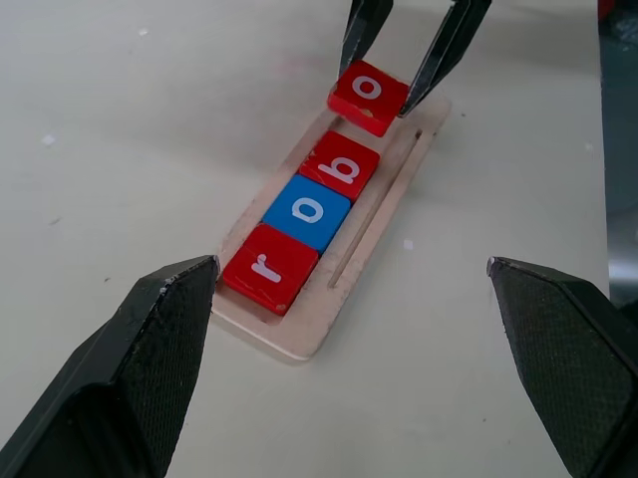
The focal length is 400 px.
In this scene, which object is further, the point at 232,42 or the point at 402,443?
the point at 232,42

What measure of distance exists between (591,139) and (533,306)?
0.20m

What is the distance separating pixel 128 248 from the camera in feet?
0.58

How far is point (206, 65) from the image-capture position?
23.4 centimetres

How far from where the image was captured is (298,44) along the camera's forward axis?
248 mm

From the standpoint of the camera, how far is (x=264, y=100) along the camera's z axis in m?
0.22

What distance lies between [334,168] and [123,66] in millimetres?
144

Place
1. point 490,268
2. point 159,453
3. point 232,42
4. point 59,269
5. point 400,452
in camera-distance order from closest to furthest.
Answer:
point 159,453 < point 490,268 < point 400,452 < point 59,269 < point 232,42

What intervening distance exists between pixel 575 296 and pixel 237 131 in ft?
0.59

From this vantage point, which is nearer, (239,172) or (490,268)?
(490,268)

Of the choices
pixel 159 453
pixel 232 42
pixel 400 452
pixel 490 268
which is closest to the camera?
pixel 159 453

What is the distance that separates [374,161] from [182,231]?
0.10 meters

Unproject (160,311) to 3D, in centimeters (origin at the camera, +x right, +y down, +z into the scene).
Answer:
(-2.8, 1.3, 7.0)

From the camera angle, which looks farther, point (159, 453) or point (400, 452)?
point (400, 452)

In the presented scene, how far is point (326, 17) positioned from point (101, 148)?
16.8 centimetres

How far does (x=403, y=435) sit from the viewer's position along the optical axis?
0.486 feet

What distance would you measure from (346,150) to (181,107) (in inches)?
3.80

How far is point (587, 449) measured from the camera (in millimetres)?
65

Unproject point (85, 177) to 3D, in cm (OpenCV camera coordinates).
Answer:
(-11.5, -3.1, 19.3)

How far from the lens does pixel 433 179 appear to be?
0.20 m

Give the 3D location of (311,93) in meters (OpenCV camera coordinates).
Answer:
(-0.004, -0.086, 0.229)

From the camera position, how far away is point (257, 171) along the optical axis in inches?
7.92

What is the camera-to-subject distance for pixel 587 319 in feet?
0.22
